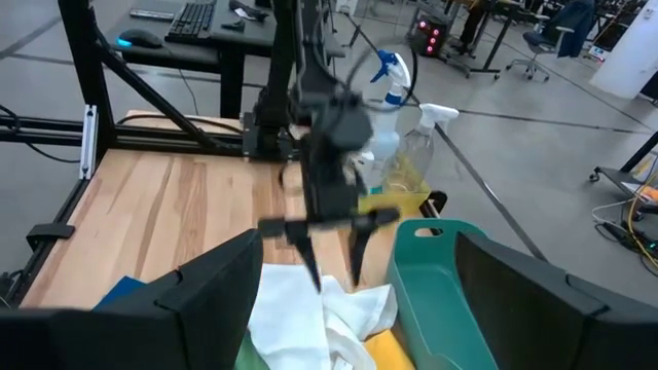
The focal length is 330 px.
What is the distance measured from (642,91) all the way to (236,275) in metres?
8.408

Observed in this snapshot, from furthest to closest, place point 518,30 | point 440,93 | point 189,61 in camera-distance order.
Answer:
point 518,30 > point 440,93 > point 189,61

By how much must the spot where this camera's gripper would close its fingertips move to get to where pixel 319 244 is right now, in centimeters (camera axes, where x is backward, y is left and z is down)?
(-56.5, 3.1, 9.6)

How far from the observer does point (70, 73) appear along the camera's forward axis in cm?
249.9

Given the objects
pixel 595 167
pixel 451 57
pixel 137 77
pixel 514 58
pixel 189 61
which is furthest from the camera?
pixel 514 58

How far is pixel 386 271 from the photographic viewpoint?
65.4 cm

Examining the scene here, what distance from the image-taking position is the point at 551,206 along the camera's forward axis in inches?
107.29

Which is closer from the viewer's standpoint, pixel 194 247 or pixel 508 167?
pixel 194 247

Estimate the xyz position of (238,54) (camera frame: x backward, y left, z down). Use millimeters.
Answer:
(-1118, 307, -444)

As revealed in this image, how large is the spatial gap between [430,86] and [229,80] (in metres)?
3.667

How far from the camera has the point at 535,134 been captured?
385.0 centimetres

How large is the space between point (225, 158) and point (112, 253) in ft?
1.105

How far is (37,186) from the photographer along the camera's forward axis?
160.1cm

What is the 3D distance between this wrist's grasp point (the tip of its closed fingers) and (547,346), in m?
0.055

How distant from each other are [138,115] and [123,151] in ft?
0.475

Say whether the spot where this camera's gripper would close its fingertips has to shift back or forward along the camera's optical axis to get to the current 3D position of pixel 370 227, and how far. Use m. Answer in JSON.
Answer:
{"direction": "forward", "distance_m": 0.318}

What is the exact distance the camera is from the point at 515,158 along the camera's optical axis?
325.6 cm

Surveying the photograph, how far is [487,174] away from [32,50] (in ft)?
12.703

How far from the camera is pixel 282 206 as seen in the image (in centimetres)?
73.6

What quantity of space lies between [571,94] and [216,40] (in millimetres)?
6301

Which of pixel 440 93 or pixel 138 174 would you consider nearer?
pixel 138 174

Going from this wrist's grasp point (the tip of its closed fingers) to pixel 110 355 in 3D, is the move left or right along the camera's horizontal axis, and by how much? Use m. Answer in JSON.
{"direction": "left", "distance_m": 0.040}

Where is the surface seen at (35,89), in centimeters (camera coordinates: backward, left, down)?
(-224.3, 199.1, -65.9)

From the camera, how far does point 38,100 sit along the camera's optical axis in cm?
216.3

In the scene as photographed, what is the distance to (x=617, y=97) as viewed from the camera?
19.256 feet

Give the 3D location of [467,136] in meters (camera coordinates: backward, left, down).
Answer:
(-3.419, -1.415, -0.524)

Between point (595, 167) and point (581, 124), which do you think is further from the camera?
point (581, 124)
